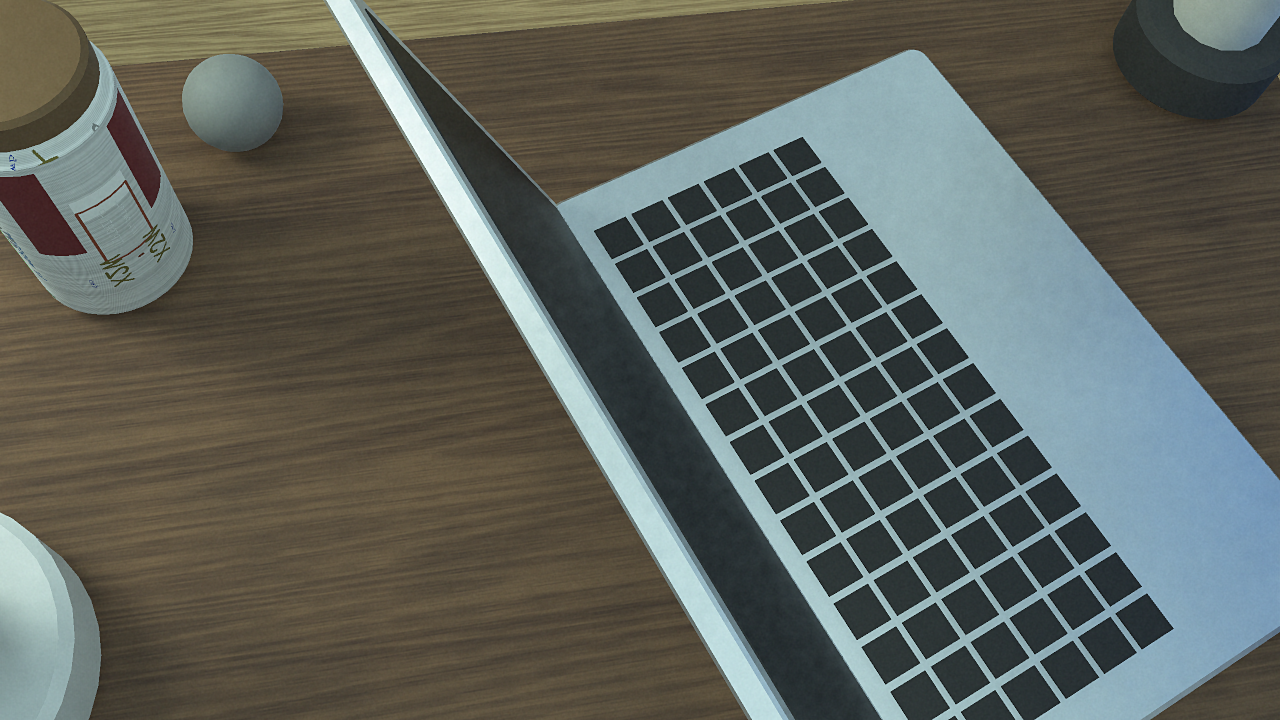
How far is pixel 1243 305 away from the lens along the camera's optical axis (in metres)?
0.542

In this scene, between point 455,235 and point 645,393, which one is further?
point 455,235

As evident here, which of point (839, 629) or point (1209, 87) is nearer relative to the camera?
point (839, 629)

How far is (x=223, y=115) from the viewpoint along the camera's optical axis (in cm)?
51.0

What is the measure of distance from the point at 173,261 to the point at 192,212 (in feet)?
0.131

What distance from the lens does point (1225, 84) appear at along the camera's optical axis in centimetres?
56.0

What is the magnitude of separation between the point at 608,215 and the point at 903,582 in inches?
7.95

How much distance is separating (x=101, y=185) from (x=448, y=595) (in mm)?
199

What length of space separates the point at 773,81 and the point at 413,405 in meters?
0.240

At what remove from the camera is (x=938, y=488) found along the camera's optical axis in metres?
0.479

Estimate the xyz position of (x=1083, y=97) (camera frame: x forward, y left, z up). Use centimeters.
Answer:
(59.0, -22.1, 13.1)

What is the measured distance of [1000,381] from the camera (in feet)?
1.650

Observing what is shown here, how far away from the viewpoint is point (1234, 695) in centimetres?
46.2

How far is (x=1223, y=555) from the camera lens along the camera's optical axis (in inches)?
18.69

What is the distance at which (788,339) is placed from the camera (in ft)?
1.654

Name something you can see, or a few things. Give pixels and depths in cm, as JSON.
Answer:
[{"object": "ball", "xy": [232, 102], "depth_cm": 50.9}]

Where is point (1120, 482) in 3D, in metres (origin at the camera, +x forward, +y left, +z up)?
(0.486, -0.197, -0.050)

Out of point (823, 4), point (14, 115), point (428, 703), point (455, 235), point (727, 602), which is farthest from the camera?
point (823, 4)
